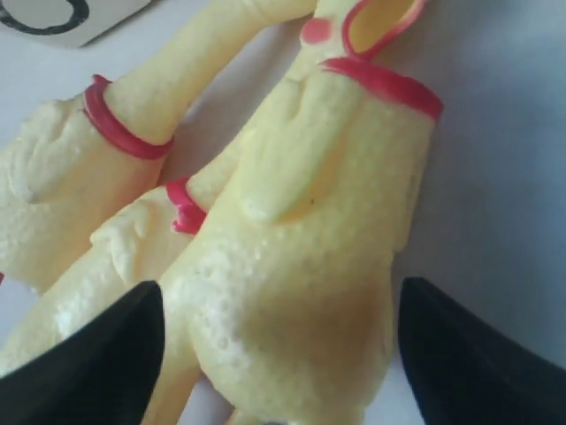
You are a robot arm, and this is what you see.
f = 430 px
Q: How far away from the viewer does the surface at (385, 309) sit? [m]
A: 0.138 metres
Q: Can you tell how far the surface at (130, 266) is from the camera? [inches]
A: 7.4 inches
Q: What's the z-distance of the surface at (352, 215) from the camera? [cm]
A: 13.0 centimetres
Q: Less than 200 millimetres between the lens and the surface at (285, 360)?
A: yes
